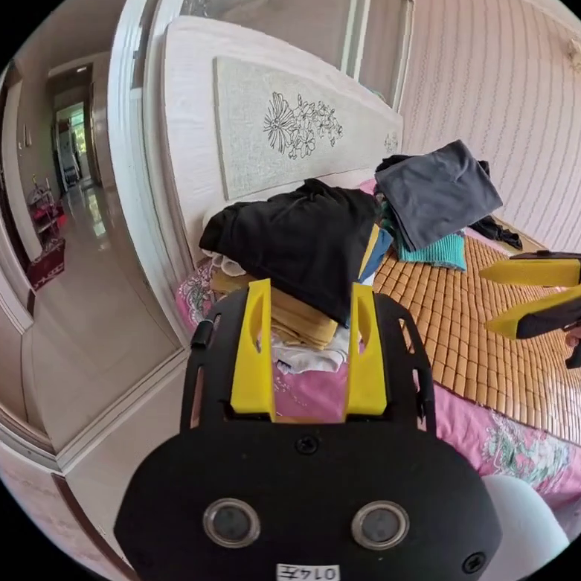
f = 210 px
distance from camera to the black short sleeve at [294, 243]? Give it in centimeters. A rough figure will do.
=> around 27 cm
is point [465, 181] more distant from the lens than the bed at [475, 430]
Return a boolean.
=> true
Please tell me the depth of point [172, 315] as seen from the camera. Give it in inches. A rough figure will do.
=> around 27 in
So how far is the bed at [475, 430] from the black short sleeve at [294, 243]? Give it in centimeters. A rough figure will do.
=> around 41 cm
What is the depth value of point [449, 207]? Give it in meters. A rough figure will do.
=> around 0.43 m
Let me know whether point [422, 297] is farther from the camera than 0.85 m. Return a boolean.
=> false
